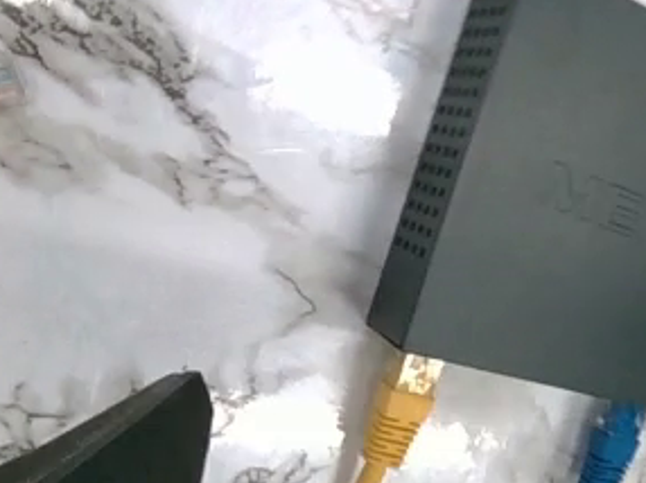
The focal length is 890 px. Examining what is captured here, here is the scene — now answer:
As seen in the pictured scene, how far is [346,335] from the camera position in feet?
0.768

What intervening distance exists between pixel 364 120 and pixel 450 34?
0.103ft

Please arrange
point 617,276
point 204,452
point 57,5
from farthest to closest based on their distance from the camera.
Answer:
point 617,276, point 57,5, point 204,452

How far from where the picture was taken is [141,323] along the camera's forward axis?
21.8cm

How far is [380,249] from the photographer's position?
0.764 feet

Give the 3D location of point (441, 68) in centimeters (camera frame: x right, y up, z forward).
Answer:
(3.1, 4.4, 22.9)

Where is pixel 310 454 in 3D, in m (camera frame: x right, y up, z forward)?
(-0.003, -0.057, 0.237)

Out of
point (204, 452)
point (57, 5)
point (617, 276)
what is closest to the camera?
point (204, 452)

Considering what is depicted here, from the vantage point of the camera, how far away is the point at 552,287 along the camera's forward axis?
0.726 ft

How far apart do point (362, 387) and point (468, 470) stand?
0.147 ft

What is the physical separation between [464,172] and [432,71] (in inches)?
1.36

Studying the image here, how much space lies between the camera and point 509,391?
0.252 m

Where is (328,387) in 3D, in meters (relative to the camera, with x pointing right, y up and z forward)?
(0.002, -0.039, 0.235)

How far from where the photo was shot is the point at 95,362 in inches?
8.51

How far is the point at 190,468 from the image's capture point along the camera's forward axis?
14.9 cm

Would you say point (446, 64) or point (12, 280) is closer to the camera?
point (12, 280)

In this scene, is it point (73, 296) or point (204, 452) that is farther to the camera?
point (73, 296)

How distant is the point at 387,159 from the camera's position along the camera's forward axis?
9.01 inches

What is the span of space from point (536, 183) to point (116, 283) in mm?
102

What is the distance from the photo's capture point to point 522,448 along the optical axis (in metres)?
0.257

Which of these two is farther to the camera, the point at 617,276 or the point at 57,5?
the point at 617,276

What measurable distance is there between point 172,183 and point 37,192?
0.028 metres

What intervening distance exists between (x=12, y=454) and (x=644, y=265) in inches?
6.45
